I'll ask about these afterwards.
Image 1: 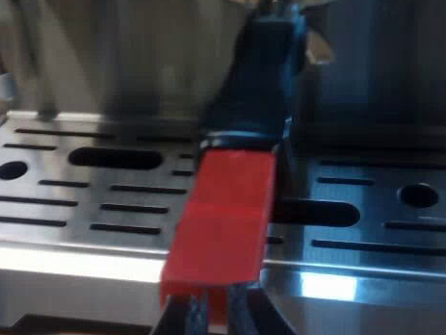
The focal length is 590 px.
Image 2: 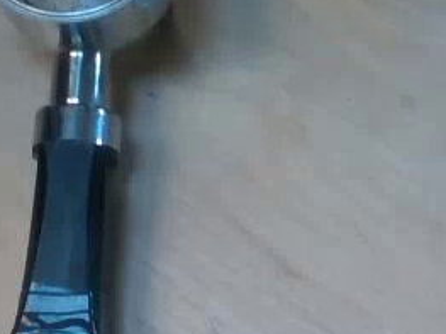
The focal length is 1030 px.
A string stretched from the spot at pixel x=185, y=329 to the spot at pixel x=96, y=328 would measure 0.034 m.
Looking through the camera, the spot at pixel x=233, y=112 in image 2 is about 0.342 m away.
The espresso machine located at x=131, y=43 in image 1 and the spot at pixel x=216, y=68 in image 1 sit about 0.050 m from each other.
